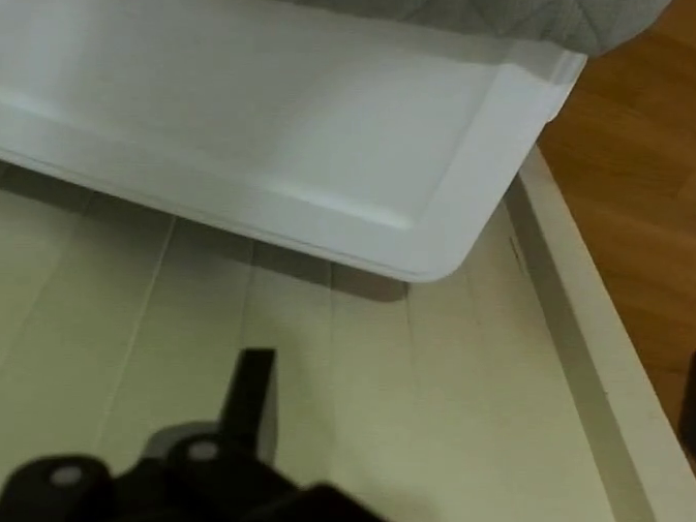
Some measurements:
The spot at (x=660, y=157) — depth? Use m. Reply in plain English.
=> Along the camera's viewing axis, the spot at (x=660, y=157) is 1.389 meters out.
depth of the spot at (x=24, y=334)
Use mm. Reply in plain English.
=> Measured from the camera, the spot at (x=24, y=334) is 578 millimeters away.
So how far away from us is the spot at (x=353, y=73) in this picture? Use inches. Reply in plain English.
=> Relative to the camera, the spot at (x=353, y=73) sits at a depth of 22.4 inches.
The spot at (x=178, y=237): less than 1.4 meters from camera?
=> yes
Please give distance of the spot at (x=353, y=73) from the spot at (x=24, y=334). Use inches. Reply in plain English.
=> The real-world distance between the spot at (x=353, y=73) and the spot at (x=24, y=334) is approximately 12.6 inches.
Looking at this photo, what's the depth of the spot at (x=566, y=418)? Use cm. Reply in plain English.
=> Seen from the camera, the spot at (x=566, y=418) lies at a depth of 72.4 centimeters.
